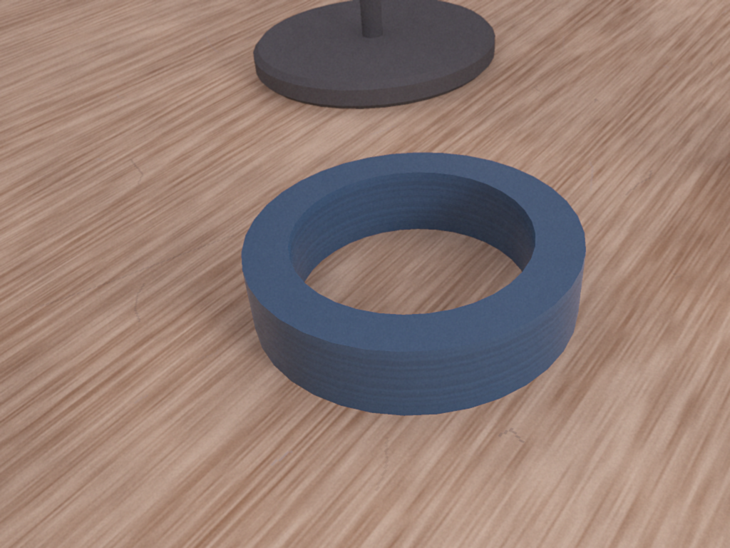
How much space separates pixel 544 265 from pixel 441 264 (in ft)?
0.166

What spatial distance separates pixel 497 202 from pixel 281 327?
90mm

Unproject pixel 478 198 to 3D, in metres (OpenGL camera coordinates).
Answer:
(0.039, 0.026, -0.256)

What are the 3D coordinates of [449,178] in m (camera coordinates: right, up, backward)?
(0.029, 0.033, -0.258)

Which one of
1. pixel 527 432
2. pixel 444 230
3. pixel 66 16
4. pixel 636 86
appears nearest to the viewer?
pixel 527 432

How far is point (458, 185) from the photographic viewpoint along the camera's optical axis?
25.8 centimetres

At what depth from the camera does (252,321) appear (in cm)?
24.1

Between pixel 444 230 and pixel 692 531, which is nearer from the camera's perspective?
pixel 692 531

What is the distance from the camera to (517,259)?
25.1cm

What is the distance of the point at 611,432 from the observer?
0.194 m

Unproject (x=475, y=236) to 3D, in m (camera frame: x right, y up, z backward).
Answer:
(0.039, 0.013, -0.267)

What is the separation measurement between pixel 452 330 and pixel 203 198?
0.489 feet

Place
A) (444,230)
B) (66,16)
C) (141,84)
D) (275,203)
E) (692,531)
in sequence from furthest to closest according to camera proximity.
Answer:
(66,16) → (141,84) → (444,230) → (275,203) → (692,531)

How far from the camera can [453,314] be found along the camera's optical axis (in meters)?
0.199

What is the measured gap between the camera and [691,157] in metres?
0.301

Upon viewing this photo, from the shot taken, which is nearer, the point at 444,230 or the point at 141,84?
the point at 444,230

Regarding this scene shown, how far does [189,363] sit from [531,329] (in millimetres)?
103

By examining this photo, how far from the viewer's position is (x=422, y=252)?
263 millimetres

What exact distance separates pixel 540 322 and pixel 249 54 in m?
0.293

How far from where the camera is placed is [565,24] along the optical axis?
428 mm

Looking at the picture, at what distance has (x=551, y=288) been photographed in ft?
0.671

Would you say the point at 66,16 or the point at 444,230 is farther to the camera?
the point at 66,16

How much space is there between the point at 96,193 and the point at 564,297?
0.206 metres
